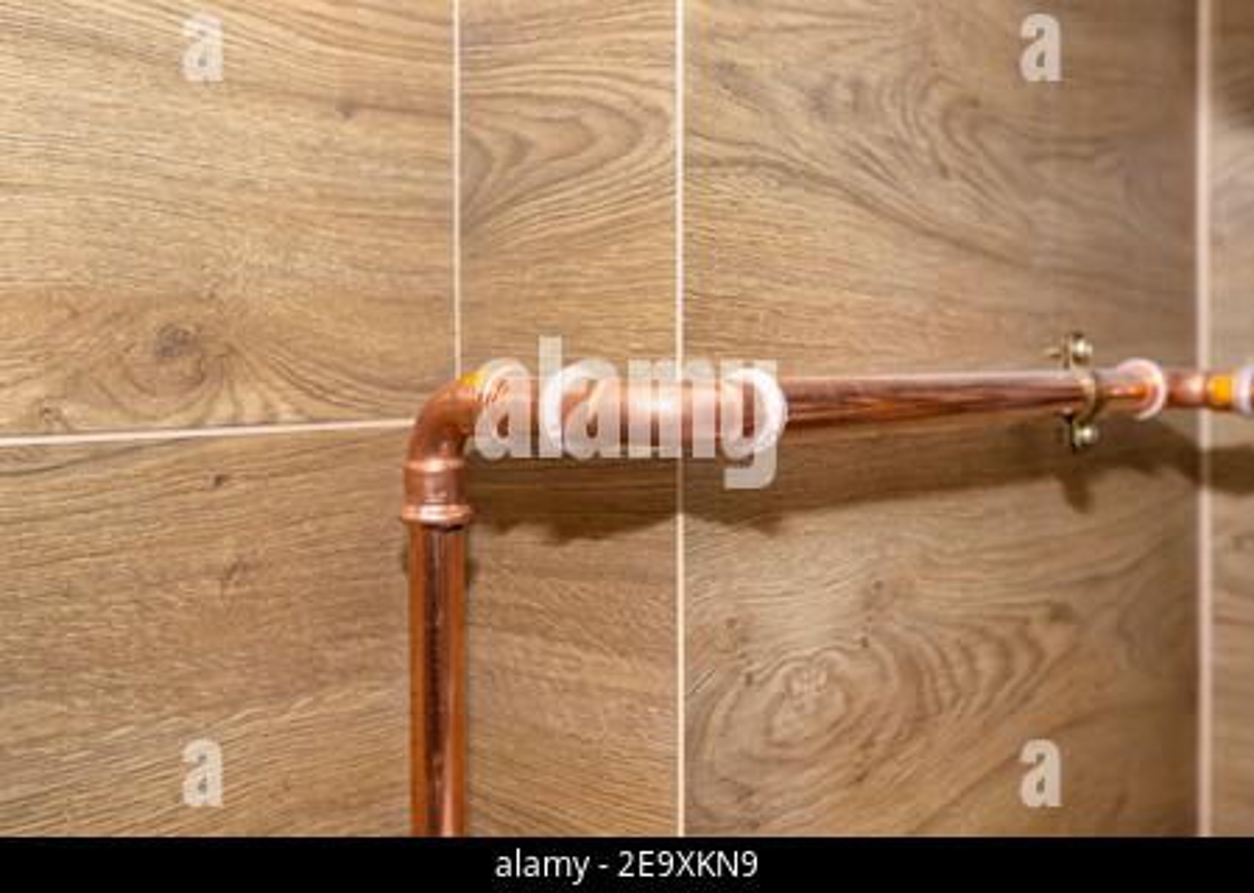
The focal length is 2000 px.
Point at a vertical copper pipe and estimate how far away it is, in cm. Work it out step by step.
Pixel: (437, 679)
Edge pixels: (437, 528), (439, 835)
Size in the image = sqrt((439 - 437)^2 + (835 - 528)^2) = 307 px
Physical size: about 12.0 cm
Depth = focal length * physical size / size in the image = 2000 * 12.0 / 307 = 78.2 cm
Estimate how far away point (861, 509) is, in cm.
88.3
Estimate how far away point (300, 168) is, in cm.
81.9
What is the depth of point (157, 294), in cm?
77.4
